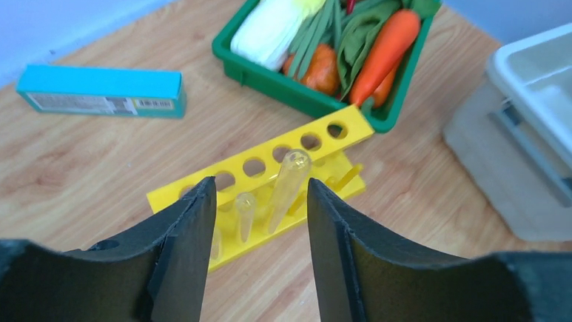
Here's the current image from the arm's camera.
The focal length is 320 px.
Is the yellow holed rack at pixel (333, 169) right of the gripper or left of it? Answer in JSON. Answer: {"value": "right"}
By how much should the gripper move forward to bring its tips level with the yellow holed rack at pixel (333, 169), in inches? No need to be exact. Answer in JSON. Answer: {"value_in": 6}
